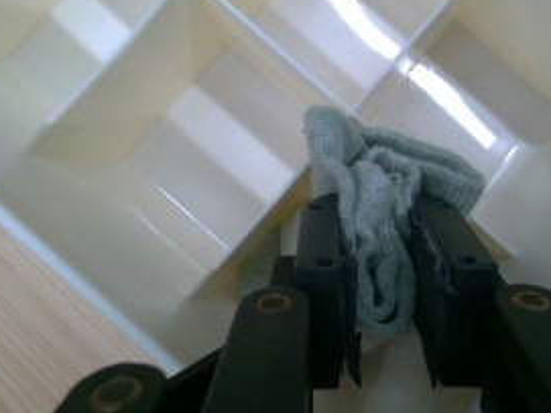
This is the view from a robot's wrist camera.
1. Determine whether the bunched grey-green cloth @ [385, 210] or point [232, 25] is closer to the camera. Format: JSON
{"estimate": "bunched grey-green cloth @ [385, 210]"}
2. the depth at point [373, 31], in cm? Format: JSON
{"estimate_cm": 16.0}
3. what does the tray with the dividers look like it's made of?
it looks like shiny plastic.
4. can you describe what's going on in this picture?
a black two-fingered gripper is pinching a bunched-up piece of grey-green fabric. it's over a glossy off-white tray split into compartments, and a light wood-look surface shows at the lower left.
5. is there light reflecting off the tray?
yes, there are bright glare streaks on it.
